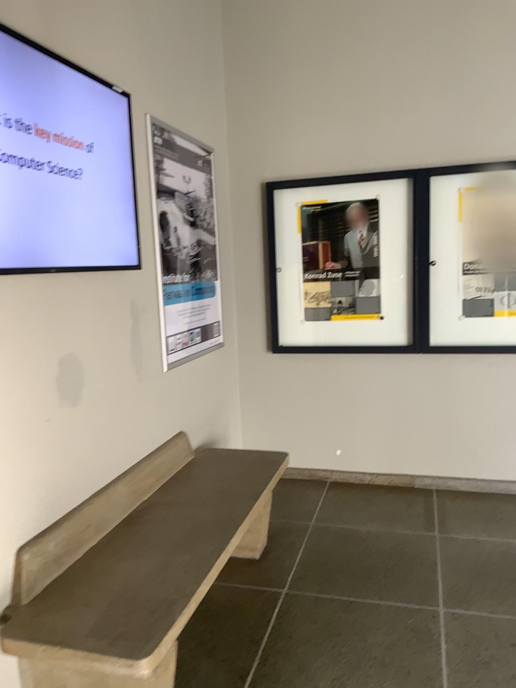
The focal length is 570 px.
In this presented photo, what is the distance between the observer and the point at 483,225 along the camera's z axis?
3428mm

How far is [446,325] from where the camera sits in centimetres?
356

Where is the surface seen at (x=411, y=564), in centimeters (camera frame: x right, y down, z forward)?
(74, 108, 279)

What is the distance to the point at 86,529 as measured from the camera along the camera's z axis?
214 centimetres

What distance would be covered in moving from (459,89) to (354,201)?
34.1 inches

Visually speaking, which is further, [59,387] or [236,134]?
[236,134]

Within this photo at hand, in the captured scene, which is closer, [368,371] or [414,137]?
[414,137]

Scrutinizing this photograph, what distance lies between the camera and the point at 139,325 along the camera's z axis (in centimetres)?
266

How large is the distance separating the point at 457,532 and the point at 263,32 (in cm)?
320

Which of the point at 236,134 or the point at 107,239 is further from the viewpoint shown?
the point at 236,134

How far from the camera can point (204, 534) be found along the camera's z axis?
7.20 feet

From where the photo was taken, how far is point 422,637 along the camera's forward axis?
2.25 metres

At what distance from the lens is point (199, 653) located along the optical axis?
2191mm

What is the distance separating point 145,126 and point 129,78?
0.22 meters

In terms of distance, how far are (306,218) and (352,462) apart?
1.65 meters

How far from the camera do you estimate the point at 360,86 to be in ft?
11.5

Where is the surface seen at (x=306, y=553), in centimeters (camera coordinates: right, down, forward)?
(24, 107, 291)

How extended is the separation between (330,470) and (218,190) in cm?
202

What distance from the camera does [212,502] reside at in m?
2.49

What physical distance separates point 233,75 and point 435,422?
2.59 meters

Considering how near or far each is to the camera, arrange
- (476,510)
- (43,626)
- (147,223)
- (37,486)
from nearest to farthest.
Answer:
(43,626)
(37,486)
(147,223)
(476,510)

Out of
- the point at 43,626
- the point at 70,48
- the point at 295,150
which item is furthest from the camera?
the point at 295,150

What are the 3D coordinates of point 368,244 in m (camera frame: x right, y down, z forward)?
(0.69, -0.62, 3.64)
